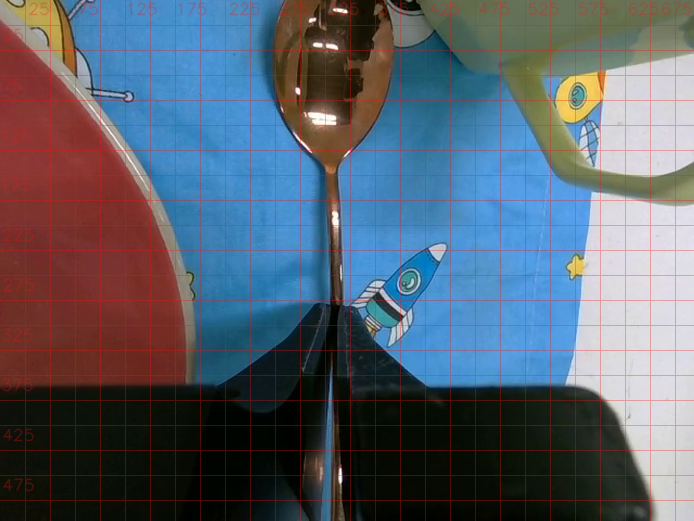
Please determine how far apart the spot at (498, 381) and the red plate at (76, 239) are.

18.1 centimeters

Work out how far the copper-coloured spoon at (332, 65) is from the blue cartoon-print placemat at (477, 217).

8.7 centimeters

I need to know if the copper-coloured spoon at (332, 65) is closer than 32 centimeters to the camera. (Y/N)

Y

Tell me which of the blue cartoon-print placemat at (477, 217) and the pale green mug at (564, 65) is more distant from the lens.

The blue cartoon-print placemat

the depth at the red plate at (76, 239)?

10.9 centimeters

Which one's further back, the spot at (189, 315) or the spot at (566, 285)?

The spot at (566, 285)

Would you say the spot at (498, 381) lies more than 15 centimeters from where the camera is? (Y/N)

Y

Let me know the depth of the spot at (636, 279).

23.5 centimeters

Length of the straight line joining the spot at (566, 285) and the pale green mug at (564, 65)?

12.3 centimeters

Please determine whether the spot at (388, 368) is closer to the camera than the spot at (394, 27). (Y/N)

Y

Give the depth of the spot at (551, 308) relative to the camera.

20.9 centimeters

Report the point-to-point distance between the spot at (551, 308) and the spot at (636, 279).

6.7 centimeters

